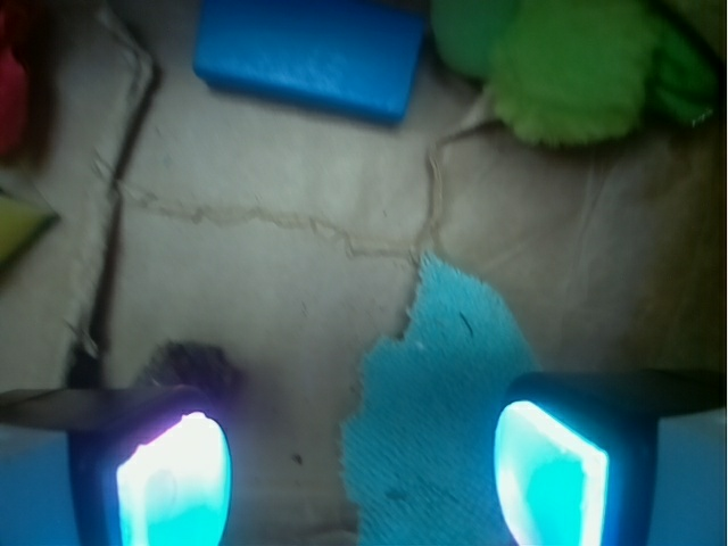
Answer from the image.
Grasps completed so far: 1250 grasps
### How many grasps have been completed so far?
1250 grasps

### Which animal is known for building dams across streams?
The beaver

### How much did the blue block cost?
I can't tell from the photo.

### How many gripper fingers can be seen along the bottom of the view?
There are two gripper fingers.

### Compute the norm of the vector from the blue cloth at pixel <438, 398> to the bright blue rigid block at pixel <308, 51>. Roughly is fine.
approximately 4 inches

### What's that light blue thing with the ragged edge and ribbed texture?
A piece of cloth

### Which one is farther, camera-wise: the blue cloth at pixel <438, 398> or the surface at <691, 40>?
the blue cloth at pixel <438, 398>

